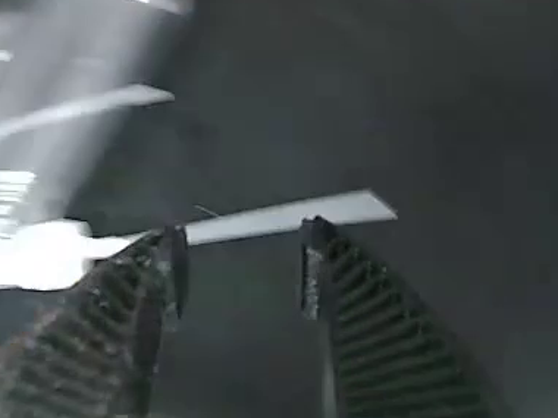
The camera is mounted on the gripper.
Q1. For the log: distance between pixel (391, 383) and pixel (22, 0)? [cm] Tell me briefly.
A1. The 3D distance between pixel (391, 383) and pixel (22, 0) comes to 17.2cm.

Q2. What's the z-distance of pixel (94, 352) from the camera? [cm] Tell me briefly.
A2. Measured from the camera, pixel (94, 352) is 9.9cm away.

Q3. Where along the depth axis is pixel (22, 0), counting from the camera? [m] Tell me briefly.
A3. Measured from the camera, pixel (22, 0) is 0.204m away.

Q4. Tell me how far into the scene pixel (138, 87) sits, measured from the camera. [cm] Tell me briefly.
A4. The depth of pixel (138, 87) is 22.1cm.

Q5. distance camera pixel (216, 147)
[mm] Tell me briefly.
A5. Pixel (216, 147) is at a depth of 233mm.

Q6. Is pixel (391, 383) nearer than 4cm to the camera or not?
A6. No

